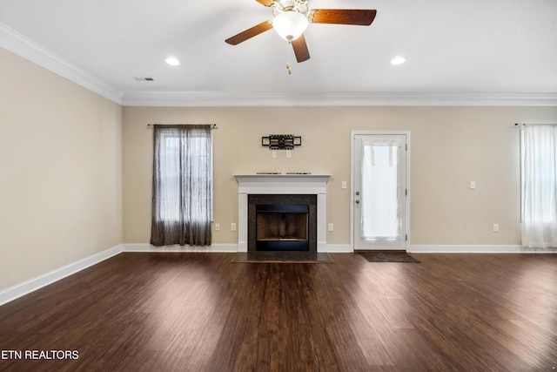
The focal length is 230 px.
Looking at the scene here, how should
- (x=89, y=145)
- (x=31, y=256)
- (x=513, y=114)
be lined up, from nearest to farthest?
(x=31, y=256) → (x=89, y=145) → (x=513, y=114)

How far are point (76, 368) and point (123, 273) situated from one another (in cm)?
173

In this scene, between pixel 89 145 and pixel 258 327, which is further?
pixel 89 145

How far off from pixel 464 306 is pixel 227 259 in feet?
9.65

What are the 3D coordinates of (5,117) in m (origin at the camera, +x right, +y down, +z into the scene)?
(-2.70, -0.68, 2.30)

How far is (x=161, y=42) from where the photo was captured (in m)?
2.47

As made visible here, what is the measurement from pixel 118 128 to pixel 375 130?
437cm

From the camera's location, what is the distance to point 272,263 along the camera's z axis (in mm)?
3445

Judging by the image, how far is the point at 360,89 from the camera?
12.2 feet

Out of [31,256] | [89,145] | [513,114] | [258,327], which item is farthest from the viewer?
[513,114]

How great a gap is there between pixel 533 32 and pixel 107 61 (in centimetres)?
467

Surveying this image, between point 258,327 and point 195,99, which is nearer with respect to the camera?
point 258,327

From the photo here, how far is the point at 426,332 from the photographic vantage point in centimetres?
184

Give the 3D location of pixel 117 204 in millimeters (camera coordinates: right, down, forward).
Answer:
(-2699, 306, 3883)

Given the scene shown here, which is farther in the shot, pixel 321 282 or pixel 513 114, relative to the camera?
pixel 513 114

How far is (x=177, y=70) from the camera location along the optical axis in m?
3.10

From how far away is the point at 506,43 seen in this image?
247cm

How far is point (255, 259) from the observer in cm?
358

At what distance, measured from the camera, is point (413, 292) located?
253 cm

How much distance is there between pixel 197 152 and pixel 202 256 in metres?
1.72

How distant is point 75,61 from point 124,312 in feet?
9.86

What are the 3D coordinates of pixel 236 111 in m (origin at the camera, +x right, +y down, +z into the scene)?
(-0.73, -1.28, 4.01)

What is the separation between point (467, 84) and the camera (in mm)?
3492
